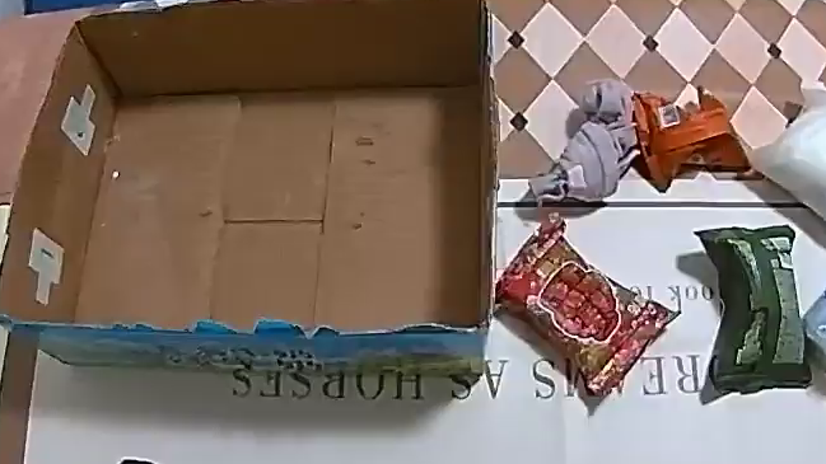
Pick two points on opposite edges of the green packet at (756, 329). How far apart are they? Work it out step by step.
Real size ≈ 11.6 cm
Endpoints: (746, 228), (762, 389)
Size in pixels = sqrt((762 - 746)^2 + (389 - 228)^2) = 162 px
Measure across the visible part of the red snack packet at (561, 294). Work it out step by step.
Real size ≈ 11.2 cm
Endpoints: (514, 255), (638, 357)
Size in pixels = sqrt((638 - 514)^2 + (357 - 255)^2) = 161 px
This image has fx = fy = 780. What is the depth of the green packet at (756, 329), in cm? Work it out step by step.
Depth = focal length * real size / size in pixels = 780 * 11.6 / 162 = 55.9 cm
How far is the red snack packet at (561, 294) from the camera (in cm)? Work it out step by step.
Depth = focal length * real size / size in pixels = 780 * 11.2 / 161 = 54.3 cm
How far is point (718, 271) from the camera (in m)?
0.574
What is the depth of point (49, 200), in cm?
50.6
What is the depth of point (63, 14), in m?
0.665
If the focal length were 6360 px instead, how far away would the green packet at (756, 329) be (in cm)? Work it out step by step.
Depth = focal length * real size / size in pixels = 6360 * 11.6 / 162 = 455.4 cm
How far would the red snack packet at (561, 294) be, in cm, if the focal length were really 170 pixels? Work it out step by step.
Depth = focal length * real size / size in pixels = 170 * 11.2 / 161 = 11.8 cm
